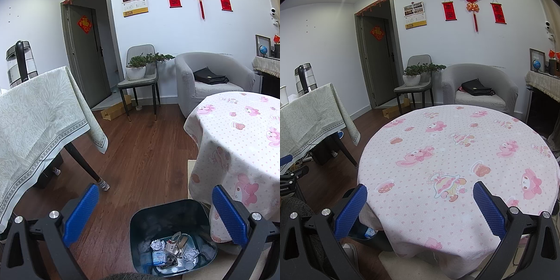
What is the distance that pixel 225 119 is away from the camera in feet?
0.937

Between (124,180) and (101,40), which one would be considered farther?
(101,40)

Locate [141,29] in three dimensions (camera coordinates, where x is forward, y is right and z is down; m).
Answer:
(1.366, -0.016, -1.345)

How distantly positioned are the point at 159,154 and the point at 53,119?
2.513 ft

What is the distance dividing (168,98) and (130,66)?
0.678 metres

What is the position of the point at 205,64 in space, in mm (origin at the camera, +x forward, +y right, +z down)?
(1330, 719, -864)

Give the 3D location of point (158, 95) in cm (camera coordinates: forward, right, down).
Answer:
(172.5, 22.3, -56.1)

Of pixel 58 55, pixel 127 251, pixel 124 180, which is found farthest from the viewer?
pixel 58 55

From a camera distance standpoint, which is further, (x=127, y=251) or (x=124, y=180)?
(x=124, y=180)

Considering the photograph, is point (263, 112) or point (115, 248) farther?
point (115, 248)

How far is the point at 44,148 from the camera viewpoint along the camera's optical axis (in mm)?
398

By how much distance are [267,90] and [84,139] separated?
83.84 inches

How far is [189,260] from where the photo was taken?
1.295 feet

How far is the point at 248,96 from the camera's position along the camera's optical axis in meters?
0.397

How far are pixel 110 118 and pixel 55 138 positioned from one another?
1.301m

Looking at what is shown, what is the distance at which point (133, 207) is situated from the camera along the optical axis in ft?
2.311

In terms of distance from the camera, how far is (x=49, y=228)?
55 millimetres

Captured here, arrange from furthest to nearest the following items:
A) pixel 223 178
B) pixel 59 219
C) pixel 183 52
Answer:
1. pixel 183 52
2. pixel 223 178
3. pixel 59 219

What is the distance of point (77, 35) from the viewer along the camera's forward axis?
1.743 meters

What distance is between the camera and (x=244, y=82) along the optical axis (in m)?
0.952

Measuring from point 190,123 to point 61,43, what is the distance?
7.491 ft

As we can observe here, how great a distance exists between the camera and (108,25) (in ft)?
6.942

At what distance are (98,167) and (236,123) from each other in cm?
96.5
